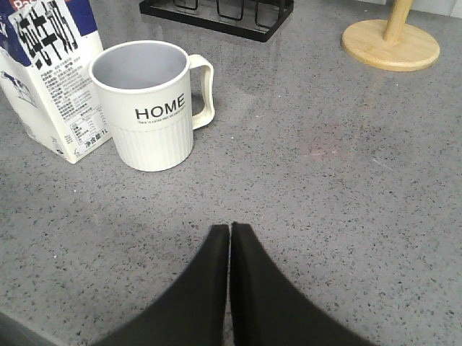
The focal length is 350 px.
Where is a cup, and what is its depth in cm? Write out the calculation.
Pixel: (140, 77)
Edges: (140, 41), (183, 159)
Span in pixels = sqrt((183 - 140)^2 + (159 - 41)^2) = 126 px
Physical span: about 11.7 cm
Depth = focal length * physical span / span in pixels = 350 * 11.7 / 126 = 32.5 cm
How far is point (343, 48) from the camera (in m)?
0.520
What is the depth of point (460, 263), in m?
0.283
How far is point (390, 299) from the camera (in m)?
0.261
